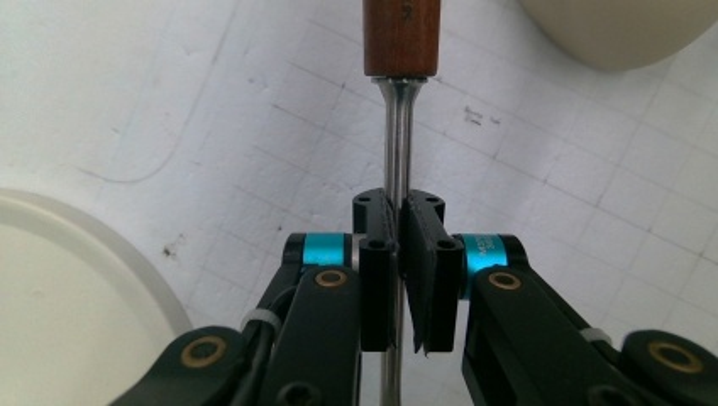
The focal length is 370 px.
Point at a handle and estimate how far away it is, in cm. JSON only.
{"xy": [402, 34], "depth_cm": 8.2}
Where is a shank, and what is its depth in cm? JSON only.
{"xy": [393, 137], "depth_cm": 9.4}
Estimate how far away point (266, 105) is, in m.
0.158
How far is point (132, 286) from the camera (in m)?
0.155
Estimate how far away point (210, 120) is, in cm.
16.0
